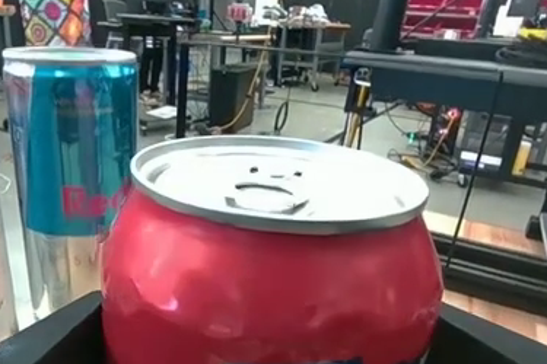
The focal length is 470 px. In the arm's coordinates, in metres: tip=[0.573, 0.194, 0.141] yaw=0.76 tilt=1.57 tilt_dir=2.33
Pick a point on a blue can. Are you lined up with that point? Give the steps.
Blue can: pixel (70, 85)
Going straight down, the gripper lands at: (259, 312)
Offset right in the image ~ -0.065 m
Offset up in the image ~ 0.081 m
Image right, in the arm's axes = (cos(yaw), sin(yaw)) = (cos(0.76), sin(0.76)) = (0.725, 0.689)
Image up, in the arm's axes = (-sin(yaw), cos(yaw)) = (-0.689, 0.725)
Move = offset right * image right + offset up * image up = -0.065 * (0.725, 0.689) + 0.081 * (-0.689, 0.725) = (-0.103, 0.014) m
Goal = tip + move = (0.573, 0.194) + (-0.103, 0.014) = (0.470, 0.208) m
Distance to move = sqrt((-0.103)**2 + 0.014**2) = 0.104 m
Lined up (within 0.02 m)? 0.104 >= 0.02, so no
